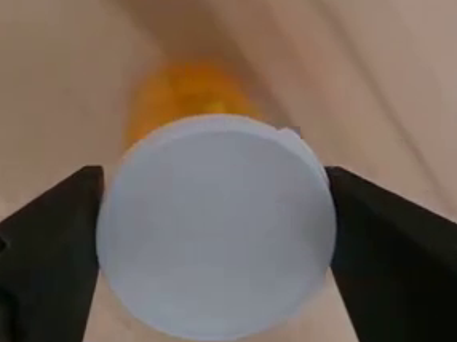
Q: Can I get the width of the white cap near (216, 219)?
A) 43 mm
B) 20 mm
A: A
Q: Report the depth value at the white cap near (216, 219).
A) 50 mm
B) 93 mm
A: B
